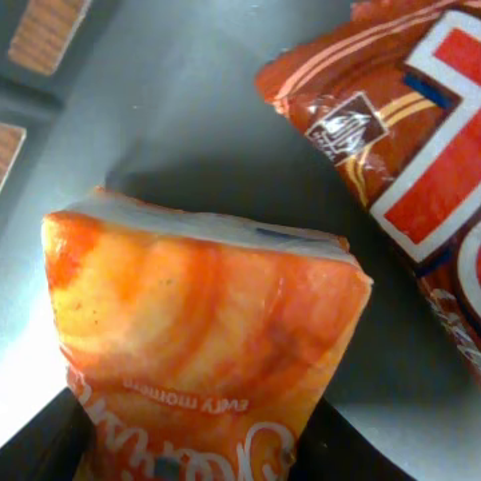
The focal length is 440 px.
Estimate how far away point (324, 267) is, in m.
0.066
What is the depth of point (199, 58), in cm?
9.4
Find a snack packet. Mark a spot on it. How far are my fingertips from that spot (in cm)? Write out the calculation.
Where the fingertips would meet: pixel (178, 394), depth ≈ 9.5 cm
Snack packet: pixel (207, 301), depth ≈ 6.7 cm
Forward = object depth − fingertip depth = 6.7 − 9.5 = -2.8 cm
Right of the fingertips ≈ 0.5 cm
Down from the fingertips ≈ -2.4 cm
Total distance = √(forward² + right² + down²) = √((-2.8)² + 0.5² + (-2.4)²) = 3.7 cm
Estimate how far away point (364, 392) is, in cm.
9.7
